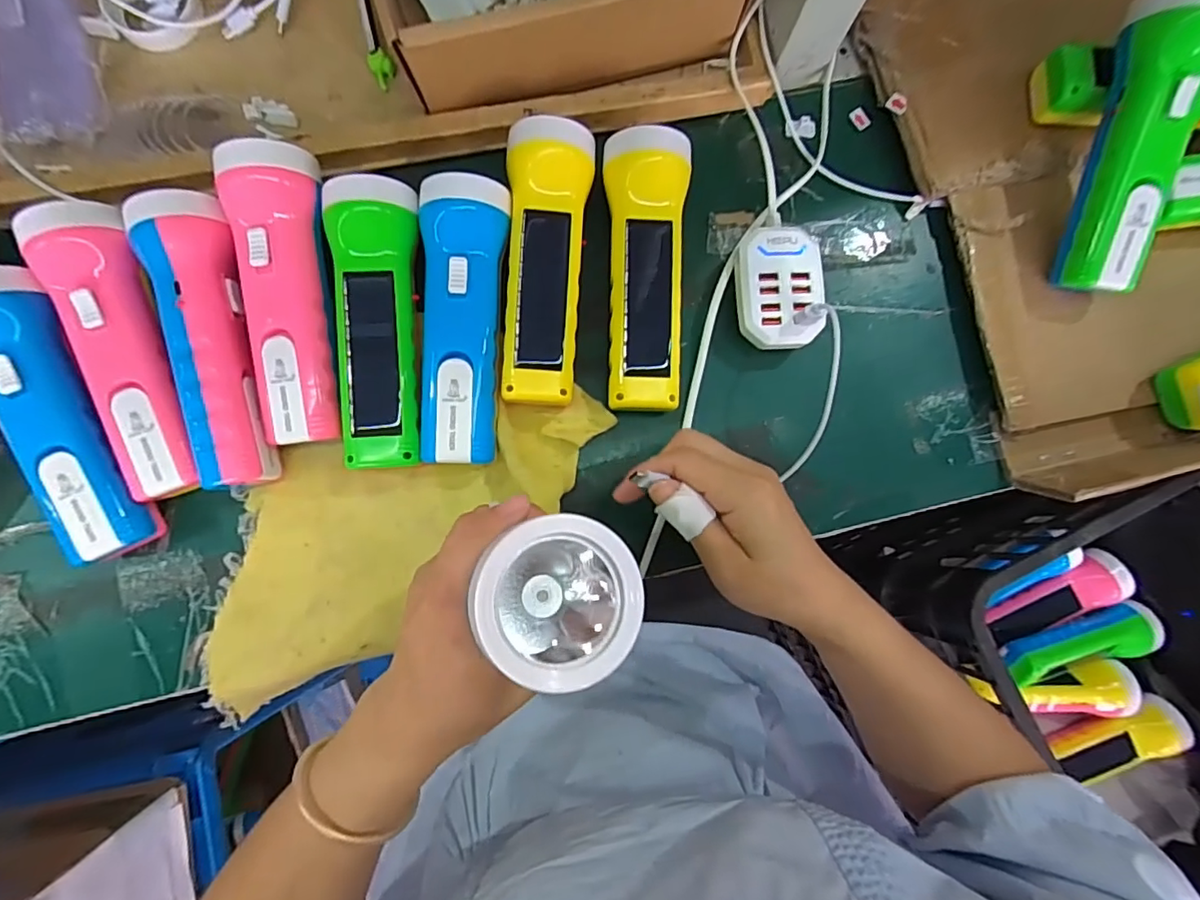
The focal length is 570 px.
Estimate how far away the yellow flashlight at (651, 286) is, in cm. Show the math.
Endpoints: (646, 124), (646, 410)
Actual size ≈ 17.5 cm
Size in the image = 410 − 124 = 286 px
Distance from the camera = focal length × actual size ÷ size in the image = 570 × 17.5 ÷ 286 = 34.9 cm
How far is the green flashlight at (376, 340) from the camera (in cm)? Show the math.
Endpoints: (369, 174), (371, 467)
Actual size ≈ 17.3 cm
Size in the image = √((371 − 369)² + (467 − 174)²) = 293 px
Distance from the camera = focal length × actual size ÷ size in the image = 570 × 17.3 ÷ 293 = 33.7 cm
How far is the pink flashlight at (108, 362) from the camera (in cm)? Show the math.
Endpoints: (59, 200), (165, 499)
Actual size ≈ 17.9 cm
Size in the image = √((165 − 59)² + (499 − 200)²) = 317 px
Distance from the camera = focal length × actual size ÷ size in the image = 570 × 17.9 ÷ 317 = 32.2 cm
